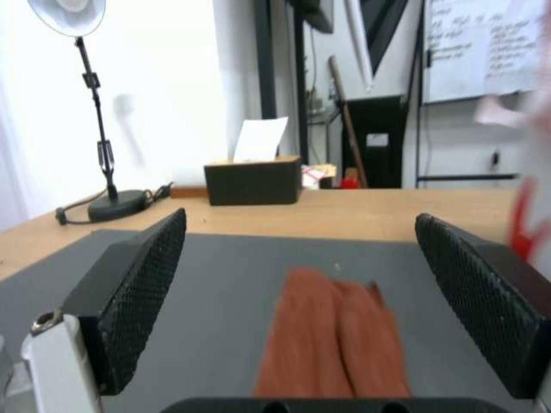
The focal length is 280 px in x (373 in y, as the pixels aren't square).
Prompt: If I drew a straight line from point (221, 243) to the rough rectangle at (333, 338), how long would it be? Roughly is fine. Reply in plain English.
Response: About 29 cm.

Prompt: Length of the straight line joining point (463, 171) and point (394, 156)? Roughly is fine. Reply in plain English.
Response: Just about 75 cm.

Prompt: So how far away from us is the rough rectangle at (333, 338) in this picture? Roughly is fine. Reply in plain English.
Response: Around 27 cm.

Prompt: If you measured straight from point (215, 17) to point (449, 120) with a ruler, what would you get? Roughly is fine. Reply in plain English.
Response: Approximately 271 cm.

